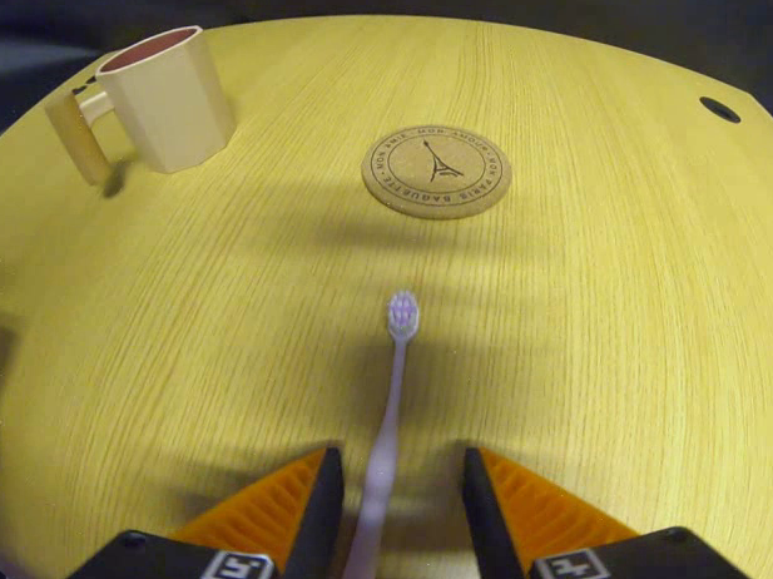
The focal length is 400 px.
grip width for the round coaster ... 3.7 inches
the round coaster camera distance ... 9.5 inches
